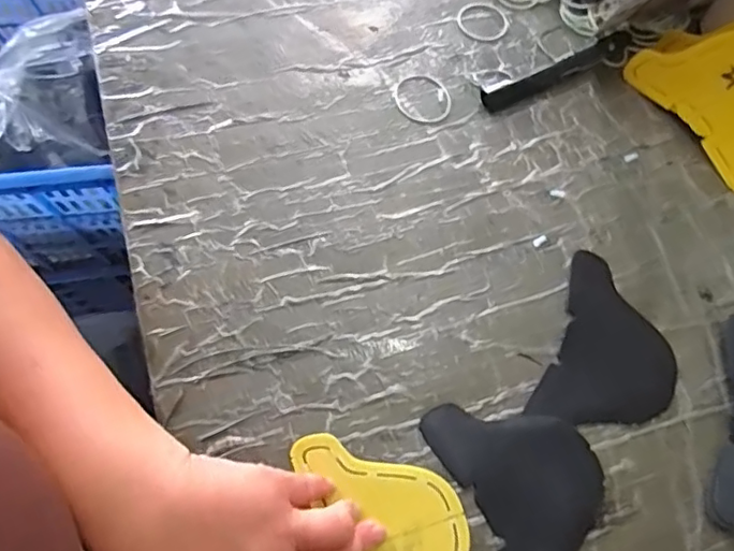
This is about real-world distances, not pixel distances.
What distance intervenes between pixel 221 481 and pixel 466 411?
167 mm

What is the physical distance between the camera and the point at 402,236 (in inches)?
17.48

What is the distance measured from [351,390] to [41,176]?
0.43 m

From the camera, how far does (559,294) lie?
0.44 m

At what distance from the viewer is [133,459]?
1.006 feet

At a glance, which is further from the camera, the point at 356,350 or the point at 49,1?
the point at 49,1

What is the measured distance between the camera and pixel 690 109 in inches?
18.54

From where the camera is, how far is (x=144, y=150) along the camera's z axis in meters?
0.45

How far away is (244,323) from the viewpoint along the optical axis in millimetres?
414

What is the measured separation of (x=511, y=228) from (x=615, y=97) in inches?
6.14

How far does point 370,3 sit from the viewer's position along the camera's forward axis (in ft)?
1.67

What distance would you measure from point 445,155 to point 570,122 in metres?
0.11

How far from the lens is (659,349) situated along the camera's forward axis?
43.1 centimetres

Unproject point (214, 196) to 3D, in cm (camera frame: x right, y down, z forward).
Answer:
(-11.2, -5.9, 44.1)

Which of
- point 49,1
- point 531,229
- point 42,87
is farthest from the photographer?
point 49,1

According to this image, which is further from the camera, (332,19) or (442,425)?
(332,19)

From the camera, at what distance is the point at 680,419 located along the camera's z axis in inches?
16.35

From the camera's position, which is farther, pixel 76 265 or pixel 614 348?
pixel 76 265

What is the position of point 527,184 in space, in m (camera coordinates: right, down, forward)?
(0.125, -0.072, 0.463)

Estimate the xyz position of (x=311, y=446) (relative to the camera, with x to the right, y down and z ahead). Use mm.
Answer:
(-35, 107, 393)

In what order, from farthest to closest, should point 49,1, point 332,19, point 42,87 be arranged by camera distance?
point 49,1
point 42,87
point 332,19

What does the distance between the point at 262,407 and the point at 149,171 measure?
19.2cm

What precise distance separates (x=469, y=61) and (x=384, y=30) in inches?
3.03
